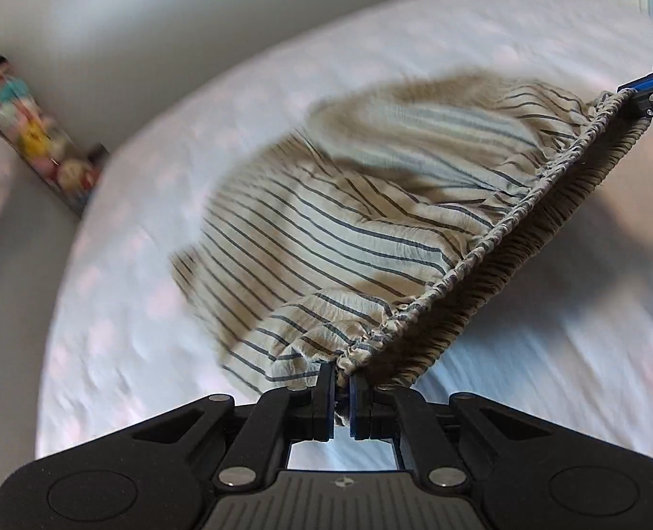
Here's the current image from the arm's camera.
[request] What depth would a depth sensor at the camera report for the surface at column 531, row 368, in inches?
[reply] 8.4 in
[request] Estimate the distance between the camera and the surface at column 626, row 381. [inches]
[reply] 7.0 in
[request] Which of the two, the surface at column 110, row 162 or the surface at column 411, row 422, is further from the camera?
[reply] the surface at column 110, row 162
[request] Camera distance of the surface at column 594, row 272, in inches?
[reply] 9.2 in
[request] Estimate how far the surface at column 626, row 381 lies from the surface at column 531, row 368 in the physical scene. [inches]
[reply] 3.1 in
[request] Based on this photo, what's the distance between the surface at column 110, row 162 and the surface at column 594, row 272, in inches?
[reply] 48.0 in
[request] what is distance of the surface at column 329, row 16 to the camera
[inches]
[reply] 59.7 in
